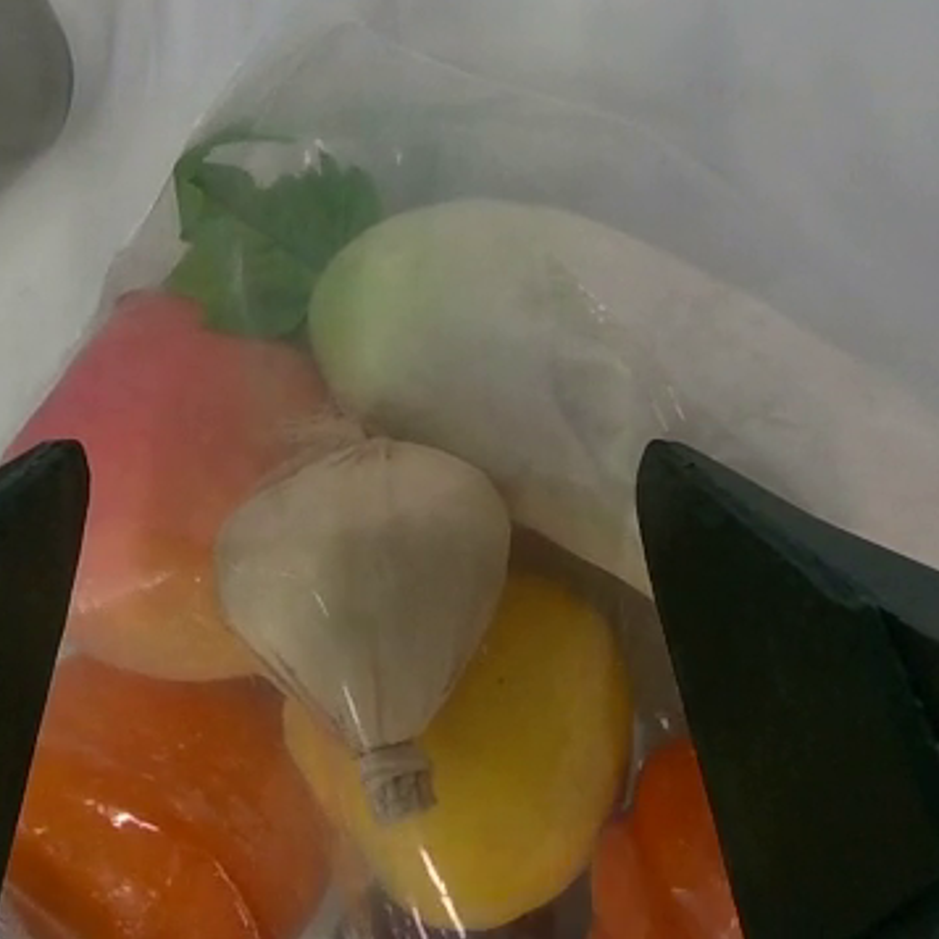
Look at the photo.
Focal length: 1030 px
1. Mirror the photo across its vertical centre line. From the garlic bulb, which way is the yellow fruit at pixel column 527, row 745 now, right or left?
left
2. To separate the yellow fruit at pixel column 527, row 745 from the garlic bulb by inserting the gripper between them, on which side of the yellow fruit at pixel column 527, row 745 does it enter in the image, left or right?
left
3. Cropping in from just one edge, from which edge, top or bottom, would the yellow fruit at pixel column 527, row 745 survive longer than the garlic bulb?
top
